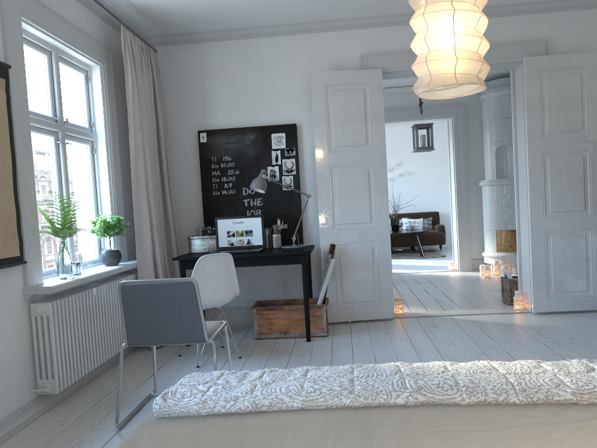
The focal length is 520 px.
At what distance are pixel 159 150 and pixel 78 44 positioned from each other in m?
1.21

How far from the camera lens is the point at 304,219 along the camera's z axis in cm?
499

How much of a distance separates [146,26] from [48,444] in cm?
356

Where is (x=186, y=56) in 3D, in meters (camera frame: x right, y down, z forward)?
(-1.08, -1.71, 4.99)

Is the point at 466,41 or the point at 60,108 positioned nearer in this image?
the point at 466,41

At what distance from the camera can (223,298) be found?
12.6 ft

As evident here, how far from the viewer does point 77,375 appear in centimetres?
330

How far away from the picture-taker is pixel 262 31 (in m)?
4.84

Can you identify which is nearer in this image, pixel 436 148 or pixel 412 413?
pixel 412 413

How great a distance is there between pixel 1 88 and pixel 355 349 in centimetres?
292

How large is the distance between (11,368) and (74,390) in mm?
618

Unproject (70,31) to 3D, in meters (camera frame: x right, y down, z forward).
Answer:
(-1.62, -1.44, 3.68)

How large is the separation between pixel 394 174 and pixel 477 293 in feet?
20.2

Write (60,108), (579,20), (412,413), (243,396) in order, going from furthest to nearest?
(579,20) > (60,108) > (243,396) > (412,413)

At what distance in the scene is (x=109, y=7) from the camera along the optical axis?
13.6 feet

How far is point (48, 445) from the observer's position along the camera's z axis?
2.60 metres

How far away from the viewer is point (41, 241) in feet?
11.3

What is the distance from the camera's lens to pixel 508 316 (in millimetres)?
4788

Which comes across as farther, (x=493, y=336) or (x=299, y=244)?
(x=299, y=244)

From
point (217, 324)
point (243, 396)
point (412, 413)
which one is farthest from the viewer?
point (217, 324)

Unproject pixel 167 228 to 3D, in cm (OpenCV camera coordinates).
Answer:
(-122, -4, 478)

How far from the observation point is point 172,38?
4.91 meters

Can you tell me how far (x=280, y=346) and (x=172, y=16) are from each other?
2.95 metres
